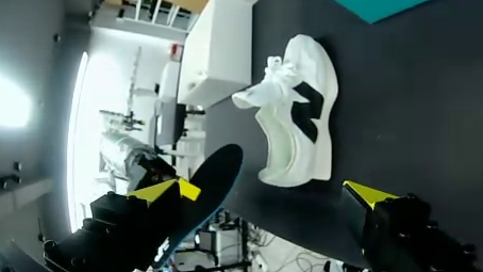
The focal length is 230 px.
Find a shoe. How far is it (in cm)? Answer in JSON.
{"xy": [297, 93], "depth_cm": 38.1}
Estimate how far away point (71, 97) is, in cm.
342.6
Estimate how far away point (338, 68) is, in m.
0.396
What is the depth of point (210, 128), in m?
0.930
